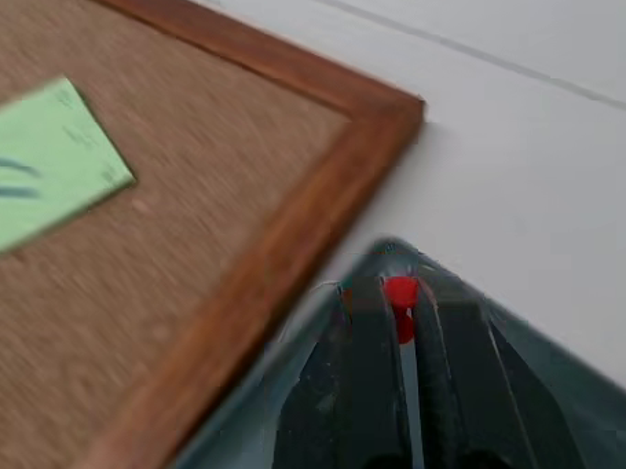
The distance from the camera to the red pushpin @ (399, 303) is 0.09 meters.
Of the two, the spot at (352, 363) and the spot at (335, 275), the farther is the spot at (335, 275).
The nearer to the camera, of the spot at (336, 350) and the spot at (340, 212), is the spot at (336, 350).
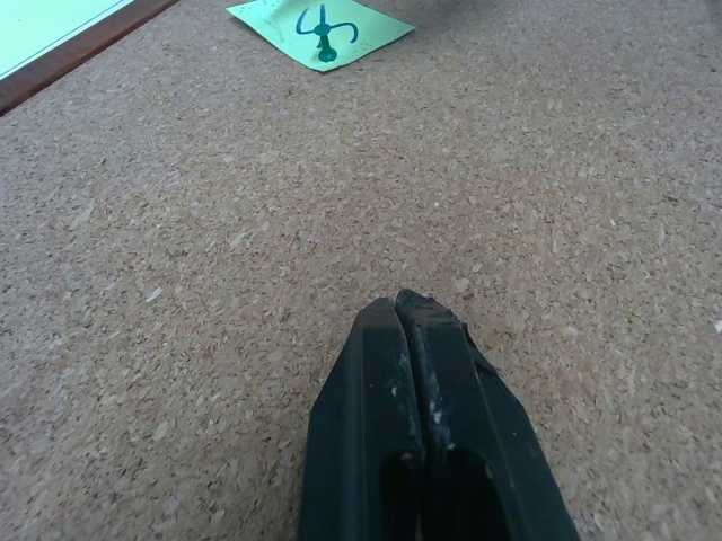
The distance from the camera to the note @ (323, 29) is 0.19 meters.
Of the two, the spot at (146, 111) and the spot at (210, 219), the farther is the spot at (146, 111).
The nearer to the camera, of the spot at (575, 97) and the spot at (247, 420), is the spot at (247, 420).
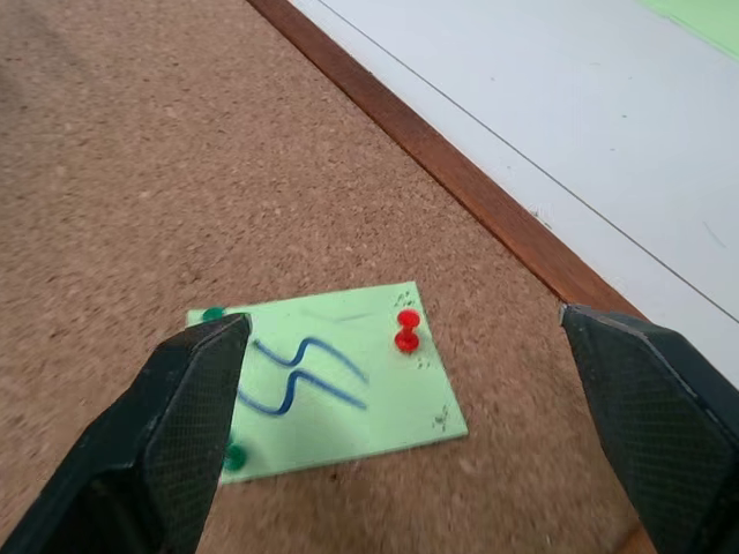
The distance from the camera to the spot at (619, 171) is 0.21 meters.
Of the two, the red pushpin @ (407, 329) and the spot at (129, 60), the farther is the spot at (129, 60).
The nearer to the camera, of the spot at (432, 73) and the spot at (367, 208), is the spot at (367, 208).
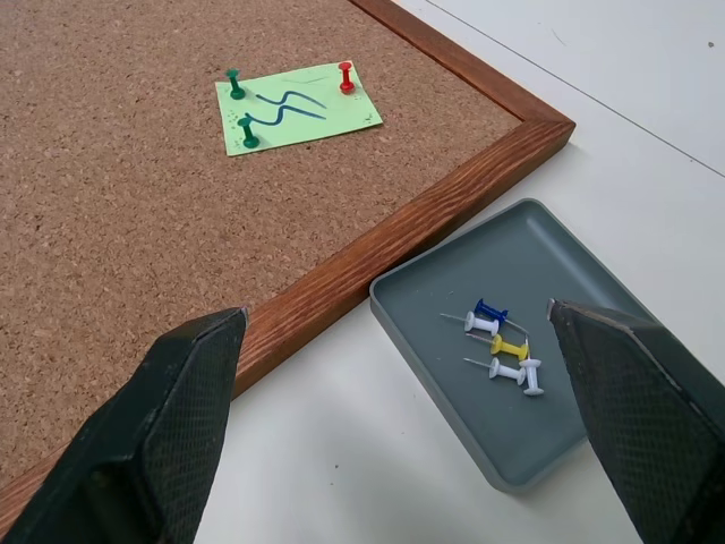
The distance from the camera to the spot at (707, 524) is 0.06 meters.
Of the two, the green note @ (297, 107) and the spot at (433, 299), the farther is the green note @ (297, 107).
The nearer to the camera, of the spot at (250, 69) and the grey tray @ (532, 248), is the grey tray @ (532, 248).
